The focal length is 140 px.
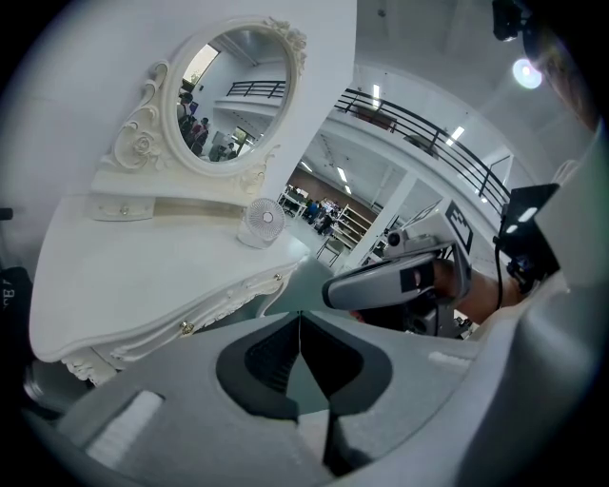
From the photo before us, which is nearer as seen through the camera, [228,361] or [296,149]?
[228,361]

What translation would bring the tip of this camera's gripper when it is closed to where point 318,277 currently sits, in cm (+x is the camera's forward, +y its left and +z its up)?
(246.9, -27.0, -59.6)

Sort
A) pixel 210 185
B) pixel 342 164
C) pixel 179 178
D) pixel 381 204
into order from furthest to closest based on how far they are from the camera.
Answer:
pixel 381 204
pixel 342 164
pixel 210 185
pixel 179 178

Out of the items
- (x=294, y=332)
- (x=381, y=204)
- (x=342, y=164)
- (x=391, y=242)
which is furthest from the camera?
(x=381, y=204)

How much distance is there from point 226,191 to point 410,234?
27.25 inches

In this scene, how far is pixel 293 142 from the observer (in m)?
0.756

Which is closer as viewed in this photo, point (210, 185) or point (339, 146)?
point (210, 185)

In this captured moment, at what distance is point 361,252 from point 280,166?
83.72 inches

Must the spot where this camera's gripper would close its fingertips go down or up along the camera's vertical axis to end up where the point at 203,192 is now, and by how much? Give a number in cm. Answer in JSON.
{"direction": "up", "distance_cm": 22.7}

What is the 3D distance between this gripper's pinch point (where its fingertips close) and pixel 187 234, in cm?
44.1

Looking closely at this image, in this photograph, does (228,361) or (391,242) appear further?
(391,242)

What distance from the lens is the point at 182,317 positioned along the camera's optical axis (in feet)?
0.736

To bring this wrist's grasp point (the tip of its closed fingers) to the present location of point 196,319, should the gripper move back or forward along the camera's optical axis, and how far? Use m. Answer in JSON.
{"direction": "forward", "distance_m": 0.185}

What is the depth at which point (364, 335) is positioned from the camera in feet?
0.221

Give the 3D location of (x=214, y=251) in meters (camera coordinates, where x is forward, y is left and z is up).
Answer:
(0.379, 0.257, -0.028)

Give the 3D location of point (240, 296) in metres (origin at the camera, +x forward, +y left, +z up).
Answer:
(0.475, 0.226, -0.196)

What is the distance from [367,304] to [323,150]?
4.388 meters

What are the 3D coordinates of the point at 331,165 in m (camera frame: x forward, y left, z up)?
(4.051, -0.874, 2.365)

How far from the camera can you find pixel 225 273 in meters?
0.338

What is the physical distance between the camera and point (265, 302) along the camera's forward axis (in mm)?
1003

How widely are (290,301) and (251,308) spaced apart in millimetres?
658

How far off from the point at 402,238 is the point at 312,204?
4792 millimetres

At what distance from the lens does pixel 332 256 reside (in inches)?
142.20

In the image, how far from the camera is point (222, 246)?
41.7 centimetres

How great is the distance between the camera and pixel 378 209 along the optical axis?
4365 mm

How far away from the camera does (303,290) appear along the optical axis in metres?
1.975

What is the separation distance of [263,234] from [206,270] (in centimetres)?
22.0
